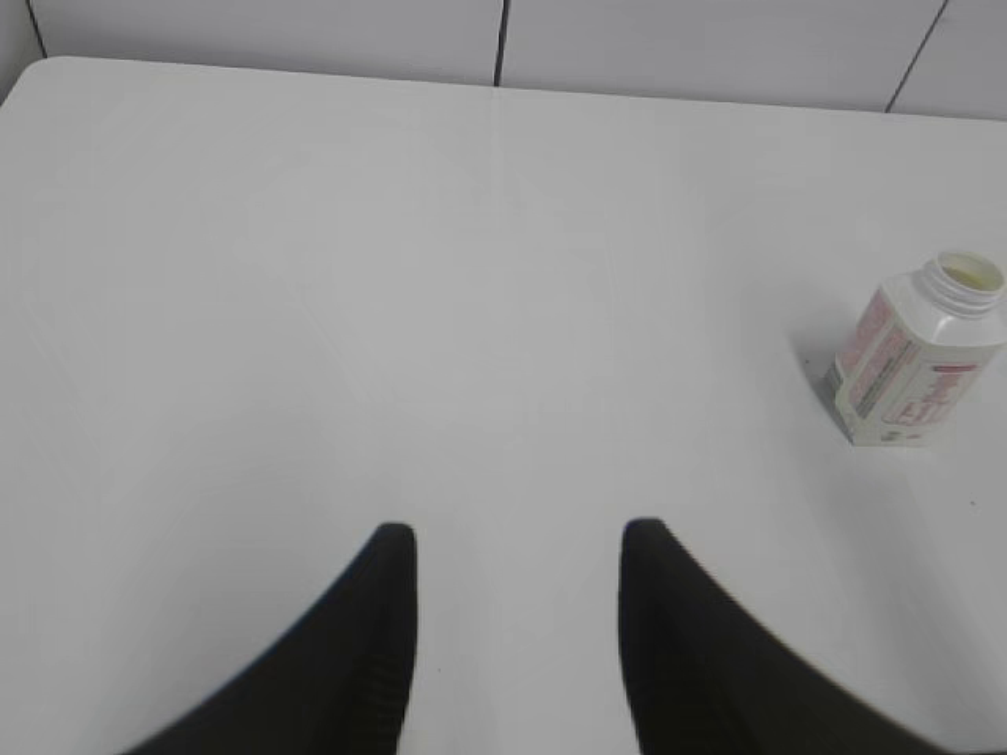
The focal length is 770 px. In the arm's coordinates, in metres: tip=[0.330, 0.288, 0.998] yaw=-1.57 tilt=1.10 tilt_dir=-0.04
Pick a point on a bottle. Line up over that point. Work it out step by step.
Bottle: at (932, 326)
Where the gripper would land: below the image
Gap right in the image: about 0.219 m
Gap up in the image: about 0.216 m
Image right, in the arm's axes = (cos(yaw), sin(yaw)) = (cos(-1.57), sin(-1.57)) = (0.001, -1.000)
Image up, in the arm's axes = (-sin(yaw), cos(yaw)) = (1.000, 0.001)
Move = gap right * image right + gap up * image up = 0.219 * (0.001, -1.000) + 0.216 * (1.000, 0.001) = (0.216, -0.219) m
New position = tip + move = (0.330, 0.288) + (0.216, -0.219) = (0.546, 0.069) m
Length of the move = sqrt(0.216^2 + (-0.219)^2) = 0.308 m
Lined up before the move (within 0.02 m)? 0.308 >= 0.02, so no
